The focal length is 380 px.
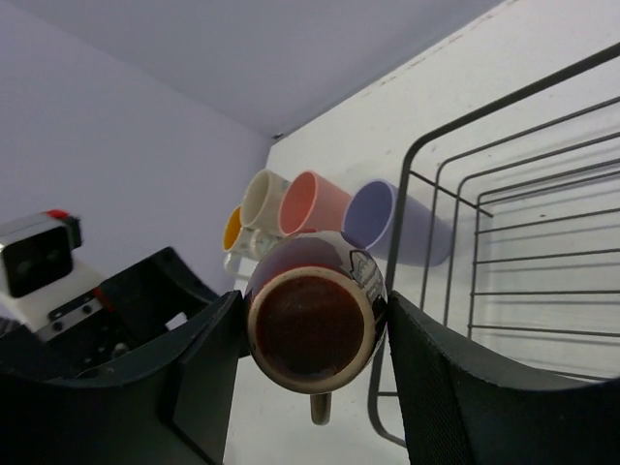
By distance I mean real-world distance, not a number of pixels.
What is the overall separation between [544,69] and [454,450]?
1.423ft

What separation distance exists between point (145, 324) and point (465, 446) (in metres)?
0.242

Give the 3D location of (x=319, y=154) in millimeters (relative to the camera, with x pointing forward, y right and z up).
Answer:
(744, 3, 164)

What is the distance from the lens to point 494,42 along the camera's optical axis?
455 millimetres

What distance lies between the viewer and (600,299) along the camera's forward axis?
0.931ft

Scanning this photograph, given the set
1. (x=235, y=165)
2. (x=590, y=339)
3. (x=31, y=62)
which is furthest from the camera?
(x=235, y=165)

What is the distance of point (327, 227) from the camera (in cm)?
45.3

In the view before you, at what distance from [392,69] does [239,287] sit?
55.4cm

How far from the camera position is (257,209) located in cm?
60.1

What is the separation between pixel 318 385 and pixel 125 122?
2.896 feet

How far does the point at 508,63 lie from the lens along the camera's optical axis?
0.428 m

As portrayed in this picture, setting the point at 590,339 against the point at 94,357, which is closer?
the point at 94,357

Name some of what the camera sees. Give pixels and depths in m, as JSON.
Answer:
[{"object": "brown mug", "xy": [310, 325], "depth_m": 0.122}]

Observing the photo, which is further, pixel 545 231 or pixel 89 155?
pixel 89 155

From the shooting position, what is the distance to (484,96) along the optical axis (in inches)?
17.36

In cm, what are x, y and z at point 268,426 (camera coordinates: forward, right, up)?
(59.9, -7.7, -29.8)

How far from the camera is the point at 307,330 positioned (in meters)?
0.122

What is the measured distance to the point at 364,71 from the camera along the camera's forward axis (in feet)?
2.232
